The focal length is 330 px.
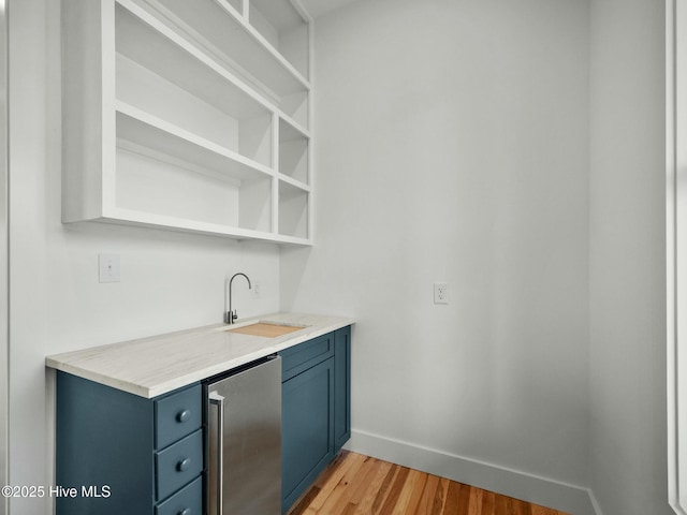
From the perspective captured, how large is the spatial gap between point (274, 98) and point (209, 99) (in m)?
0.60

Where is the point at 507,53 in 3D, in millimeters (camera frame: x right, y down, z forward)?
(891, -1113, 1789)

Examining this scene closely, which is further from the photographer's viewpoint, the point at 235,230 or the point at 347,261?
the point at 347,261

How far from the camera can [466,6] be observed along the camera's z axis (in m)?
1.89

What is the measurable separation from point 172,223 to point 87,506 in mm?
1023

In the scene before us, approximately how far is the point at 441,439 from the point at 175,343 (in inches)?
60.6

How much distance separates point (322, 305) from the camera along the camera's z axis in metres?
2.26

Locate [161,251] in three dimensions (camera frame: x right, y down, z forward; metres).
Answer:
(-0.89, -0.03, 1.60)

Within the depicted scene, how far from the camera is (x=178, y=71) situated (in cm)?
156

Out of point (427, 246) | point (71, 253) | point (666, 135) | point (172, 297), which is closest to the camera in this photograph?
point (666, 135)

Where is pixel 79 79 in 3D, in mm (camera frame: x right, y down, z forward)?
(-947, -638, 1182)

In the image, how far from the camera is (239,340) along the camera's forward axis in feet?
4.91

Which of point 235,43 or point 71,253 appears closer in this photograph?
point 71,253

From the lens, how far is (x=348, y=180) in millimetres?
2186

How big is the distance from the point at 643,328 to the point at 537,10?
165 cm

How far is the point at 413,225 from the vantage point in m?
1.99

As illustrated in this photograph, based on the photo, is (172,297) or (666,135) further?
(172,297)

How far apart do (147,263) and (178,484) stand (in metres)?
0.95

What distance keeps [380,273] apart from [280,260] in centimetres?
79

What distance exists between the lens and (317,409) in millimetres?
1765

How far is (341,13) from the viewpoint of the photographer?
2.23 meters

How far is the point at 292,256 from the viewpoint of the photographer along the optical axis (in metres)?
2.38

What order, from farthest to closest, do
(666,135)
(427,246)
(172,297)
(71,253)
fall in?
1. (427,246)
2. (172,297)
3. (71,253)
4. (666,135)
